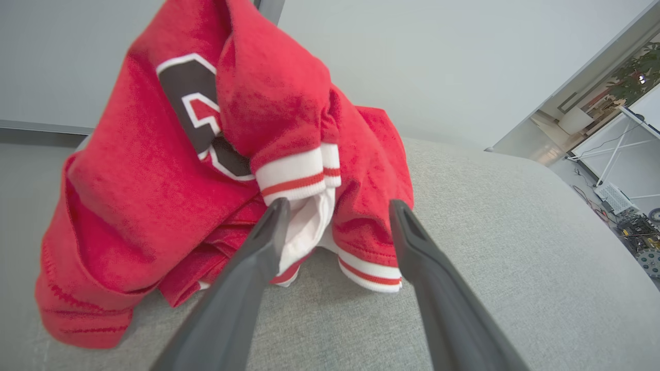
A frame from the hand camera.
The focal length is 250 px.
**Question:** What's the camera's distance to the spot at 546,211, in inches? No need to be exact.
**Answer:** 18 in

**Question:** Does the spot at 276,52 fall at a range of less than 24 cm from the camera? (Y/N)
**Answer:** Y

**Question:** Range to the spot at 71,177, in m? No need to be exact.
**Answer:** 0.10 m

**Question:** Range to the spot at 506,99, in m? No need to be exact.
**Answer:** 0.83 m

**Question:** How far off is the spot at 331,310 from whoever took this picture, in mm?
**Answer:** 174 mm

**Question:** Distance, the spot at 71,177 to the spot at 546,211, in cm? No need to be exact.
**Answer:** 64 cm

